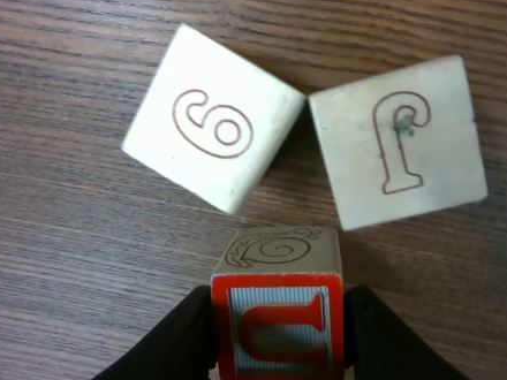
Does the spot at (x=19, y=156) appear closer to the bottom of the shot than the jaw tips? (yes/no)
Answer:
No.
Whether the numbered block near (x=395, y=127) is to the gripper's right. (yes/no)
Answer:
Yes.
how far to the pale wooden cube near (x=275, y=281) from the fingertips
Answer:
Looks like 1.8 cm.
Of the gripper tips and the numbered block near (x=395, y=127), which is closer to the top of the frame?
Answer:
The numbered block near (x=395, y=127) is closer to the top edge than the gripper tips.
